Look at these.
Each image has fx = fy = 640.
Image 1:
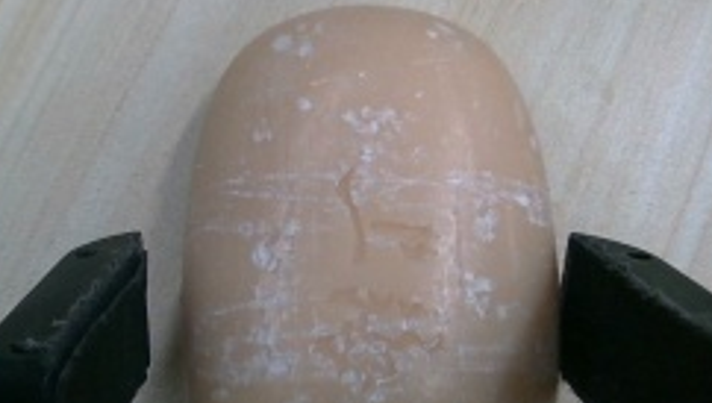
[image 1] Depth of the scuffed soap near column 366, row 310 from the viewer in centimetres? 9cm
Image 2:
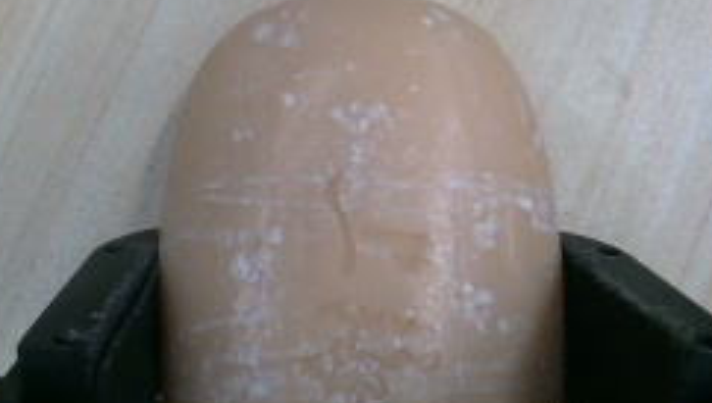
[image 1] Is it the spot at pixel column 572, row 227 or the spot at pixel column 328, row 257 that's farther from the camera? the spot at pixel column 572, row 227
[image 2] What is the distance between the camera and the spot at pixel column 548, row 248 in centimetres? 8cm
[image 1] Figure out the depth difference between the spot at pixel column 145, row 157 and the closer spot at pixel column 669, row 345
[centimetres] 4cm
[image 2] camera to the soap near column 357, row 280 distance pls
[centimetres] 7cm
